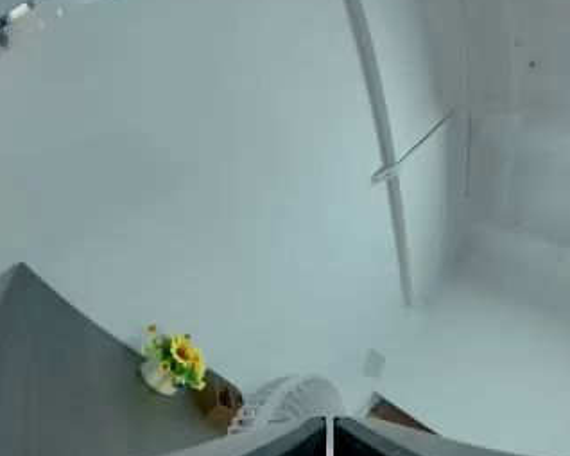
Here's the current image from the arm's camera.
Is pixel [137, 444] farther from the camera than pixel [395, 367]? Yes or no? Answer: no
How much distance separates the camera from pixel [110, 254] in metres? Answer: 0.70 metres
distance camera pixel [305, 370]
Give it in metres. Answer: 1.35 metres
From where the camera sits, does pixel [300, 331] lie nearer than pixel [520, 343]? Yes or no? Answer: yes
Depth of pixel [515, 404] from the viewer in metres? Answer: 1.17 metres
